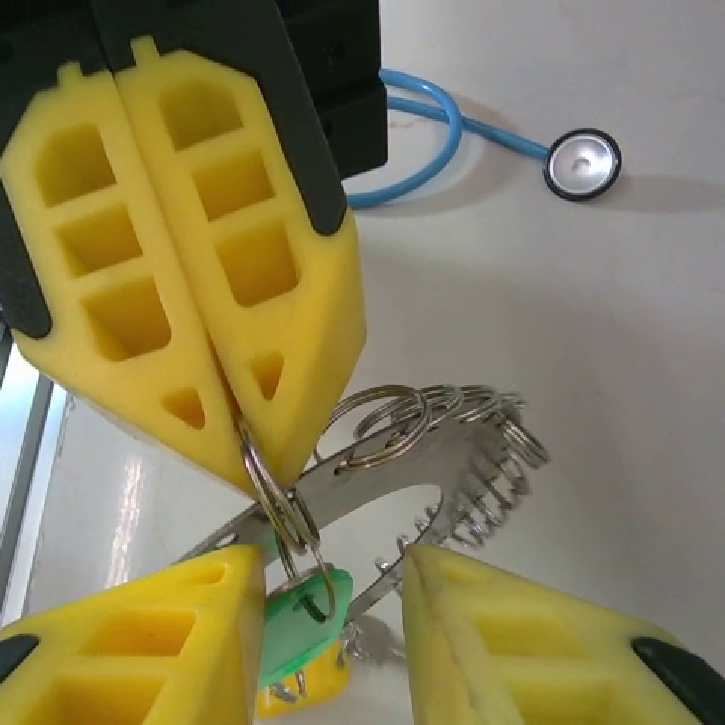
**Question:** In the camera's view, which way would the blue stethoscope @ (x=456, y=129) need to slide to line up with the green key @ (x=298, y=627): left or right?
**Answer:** left

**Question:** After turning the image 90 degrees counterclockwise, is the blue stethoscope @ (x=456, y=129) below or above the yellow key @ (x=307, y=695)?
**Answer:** above

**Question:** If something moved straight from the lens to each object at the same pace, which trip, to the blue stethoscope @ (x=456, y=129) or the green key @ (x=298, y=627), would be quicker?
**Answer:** the green key

